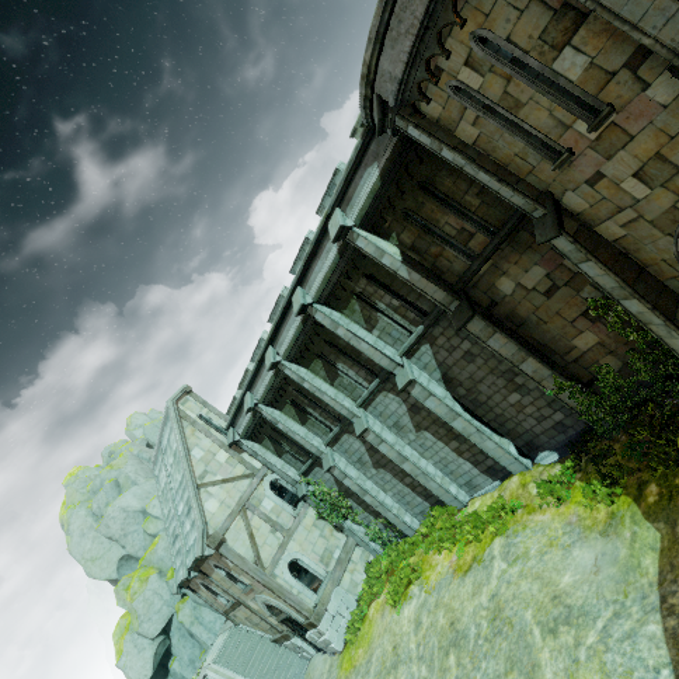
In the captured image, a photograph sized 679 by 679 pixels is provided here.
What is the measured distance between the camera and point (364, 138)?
11428 mm

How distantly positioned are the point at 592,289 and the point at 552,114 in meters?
5.46

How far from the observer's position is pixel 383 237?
13330mm

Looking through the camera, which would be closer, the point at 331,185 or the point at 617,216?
the point at 617,216

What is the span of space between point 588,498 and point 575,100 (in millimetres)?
9875

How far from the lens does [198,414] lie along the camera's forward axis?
2461cm

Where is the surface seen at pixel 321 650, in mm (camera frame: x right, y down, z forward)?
(-774, 14701, 23071)

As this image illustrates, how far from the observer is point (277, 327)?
17.7 metres

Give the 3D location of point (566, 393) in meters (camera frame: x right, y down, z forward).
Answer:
(6.45, 1.48, 12.74)

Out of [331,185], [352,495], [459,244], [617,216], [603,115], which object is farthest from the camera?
[352,495]

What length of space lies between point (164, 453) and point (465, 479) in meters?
17.3

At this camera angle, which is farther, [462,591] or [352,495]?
[352,495]

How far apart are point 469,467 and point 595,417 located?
6025mm

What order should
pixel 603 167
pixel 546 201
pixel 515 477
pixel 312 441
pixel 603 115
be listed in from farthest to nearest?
pixel 312 441
pixel 515 477
pixel 546 201
pixel 603 167
pixel 603 115

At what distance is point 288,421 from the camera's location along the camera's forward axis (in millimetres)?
21204

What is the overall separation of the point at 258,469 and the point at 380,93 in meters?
19.9

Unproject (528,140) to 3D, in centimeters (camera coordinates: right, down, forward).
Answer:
(355, -374, 799)

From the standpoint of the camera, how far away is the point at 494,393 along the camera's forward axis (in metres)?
14.6

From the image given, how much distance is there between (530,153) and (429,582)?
1457 centimetres

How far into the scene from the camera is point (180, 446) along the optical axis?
23.1m

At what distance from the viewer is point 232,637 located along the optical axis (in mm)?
26925

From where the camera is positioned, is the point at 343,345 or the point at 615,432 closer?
the point at 615,432

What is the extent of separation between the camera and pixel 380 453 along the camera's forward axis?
1952 cm
